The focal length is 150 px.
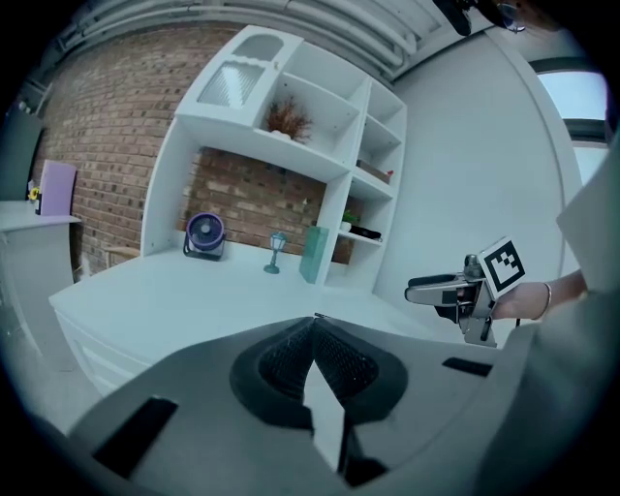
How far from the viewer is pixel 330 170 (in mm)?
592

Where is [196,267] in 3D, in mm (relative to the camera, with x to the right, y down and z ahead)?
(-412, 78, 438)

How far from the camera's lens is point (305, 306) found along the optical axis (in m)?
0.42

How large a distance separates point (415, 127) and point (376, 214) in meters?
0.78

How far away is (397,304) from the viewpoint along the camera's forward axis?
0.72 metres

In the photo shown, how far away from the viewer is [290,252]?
2.779 ft

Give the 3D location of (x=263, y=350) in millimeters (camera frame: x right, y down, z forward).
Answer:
(-23, 48, 58)

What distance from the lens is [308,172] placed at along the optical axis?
68.5cm

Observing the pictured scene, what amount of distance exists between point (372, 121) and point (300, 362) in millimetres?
887

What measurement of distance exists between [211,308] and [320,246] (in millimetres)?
446

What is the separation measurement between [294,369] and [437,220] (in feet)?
2.83

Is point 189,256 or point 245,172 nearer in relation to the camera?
point 189,256

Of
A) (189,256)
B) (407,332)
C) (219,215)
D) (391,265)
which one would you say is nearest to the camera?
(407,332)

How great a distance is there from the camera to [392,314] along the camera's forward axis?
0.49m

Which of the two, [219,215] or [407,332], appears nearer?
[407,332]

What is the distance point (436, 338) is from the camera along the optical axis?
1.153ft

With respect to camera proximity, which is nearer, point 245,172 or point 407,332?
point 407,332

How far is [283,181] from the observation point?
2.493ft

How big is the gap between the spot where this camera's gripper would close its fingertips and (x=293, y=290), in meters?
0.42

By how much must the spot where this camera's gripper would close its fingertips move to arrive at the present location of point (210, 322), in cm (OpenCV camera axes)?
(-21.0, 9.8, 12.8)

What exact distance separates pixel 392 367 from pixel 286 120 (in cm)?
76.5

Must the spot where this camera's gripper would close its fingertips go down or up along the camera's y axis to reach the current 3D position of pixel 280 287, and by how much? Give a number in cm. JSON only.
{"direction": "down", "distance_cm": 9.5}

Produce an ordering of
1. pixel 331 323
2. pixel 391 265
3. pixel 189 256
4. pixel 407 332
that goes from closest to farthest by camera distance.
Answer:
pixel 331 323, pixel 407 332, pixel 189 256, pixel 391 265

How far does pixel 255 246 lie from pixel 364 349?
0.79 m

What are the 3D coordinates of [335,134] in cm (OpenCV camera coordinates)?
(13.4, -63.8, 70.8)

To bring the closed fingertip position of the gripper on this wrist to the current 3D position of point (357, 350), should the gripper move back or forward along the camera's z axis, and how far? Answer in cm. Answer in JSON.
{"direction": "back", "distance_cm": 5.0}

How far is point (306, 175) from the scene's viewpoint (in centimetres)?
72.8
